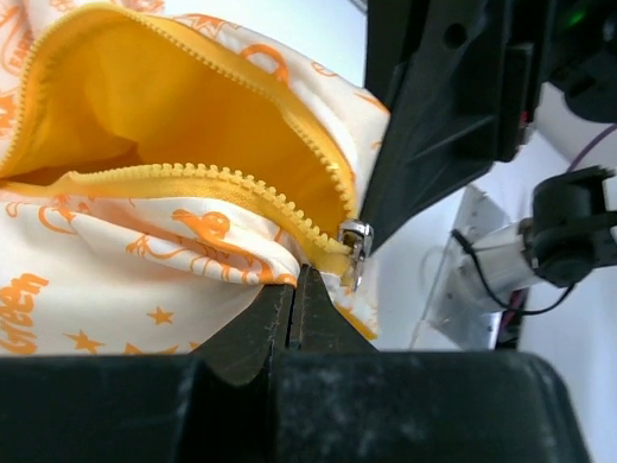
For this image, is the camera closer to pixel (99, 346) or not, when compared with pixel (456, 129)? yes
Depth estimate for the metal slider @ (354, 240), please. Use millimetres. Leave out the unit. 171
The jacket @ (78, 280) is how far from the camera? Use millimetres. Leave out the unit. 161
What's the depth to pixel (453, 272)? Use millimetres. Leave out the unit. 493
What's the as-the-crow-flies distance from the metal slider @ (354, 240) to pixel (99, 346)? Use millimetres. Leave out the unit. 98
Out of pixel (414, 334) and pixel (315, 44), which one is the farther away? pixel (315, 44)
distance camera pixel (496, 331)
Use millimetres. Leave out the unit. 496
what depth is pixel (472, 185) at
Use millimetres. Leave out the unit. 564
